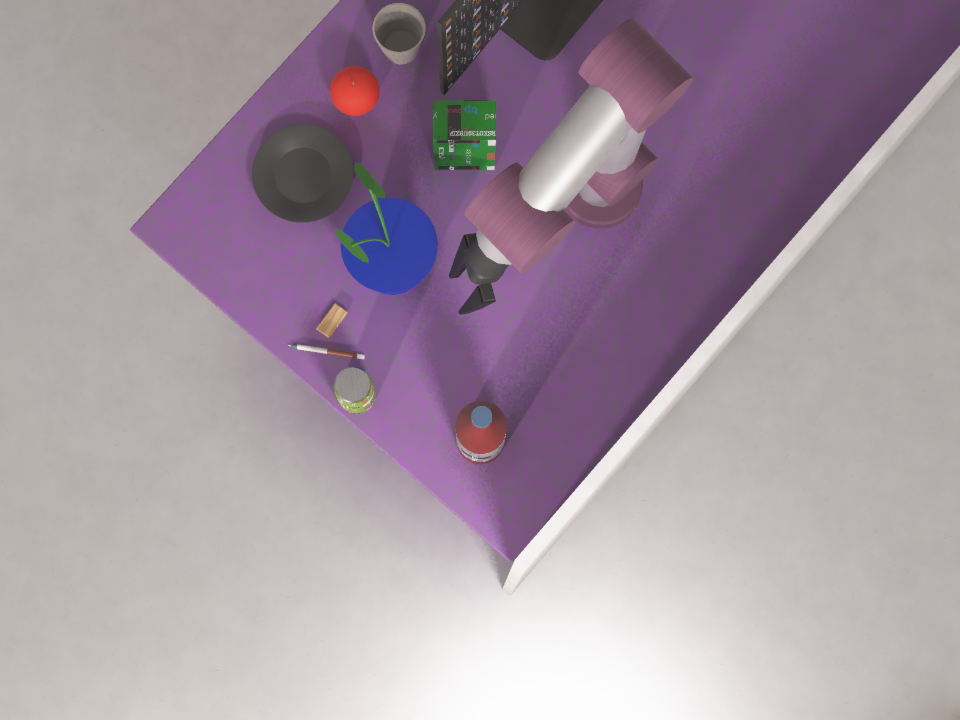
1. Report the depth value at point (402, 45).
Estimated at 10.6ft.
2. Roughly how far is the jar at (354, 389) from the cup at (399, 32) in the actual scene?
roughly 2.0ft
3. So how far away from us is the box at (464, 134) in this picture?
I'd say 9.9ft.
